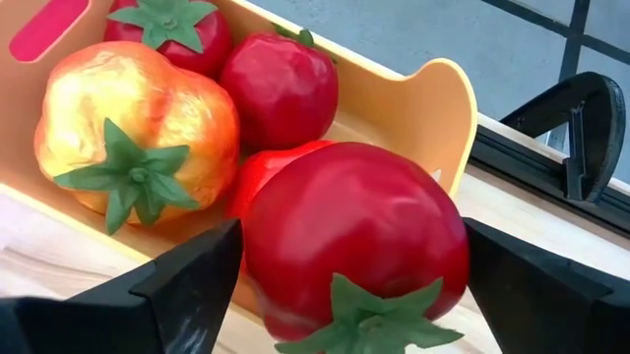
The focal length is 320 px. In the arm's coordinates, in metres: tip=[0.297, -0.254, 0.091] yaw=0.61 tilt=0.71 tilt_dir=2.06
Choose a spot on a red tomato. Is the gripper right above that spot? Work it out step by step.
Red tomato: at (355, 236)
Spot straight below the gripper: (350, 233)
Offset right in the picture: about -0.004 m
Offset up in the picture: about -0.006 m
Picture right, in the arm's axes = (cos(yaw), sin(yaw)) = (cos(0.61), sin(0.61)) = (0.820, 0.573)
Picture up, in the arm's axes = (-sin(yaw), cos(yaw)) = (-0.573, 0.820)
Move = offset right * picture right + offset up * picture up = -0.004 * (0.820, 0.573) + (-0.006) * (-0.573, 0.820) = (0.000, -0.007) m
Goal = tip + move = (0.297, -0.254) + (0.000, -0.007) = (0.297, -0.261) m
Distance to move = sqrt(0.000^2 + (-0.007)^2) = 0.007 m
Lined up (within 0.02 m)? 0.007 < 0.02, so yes
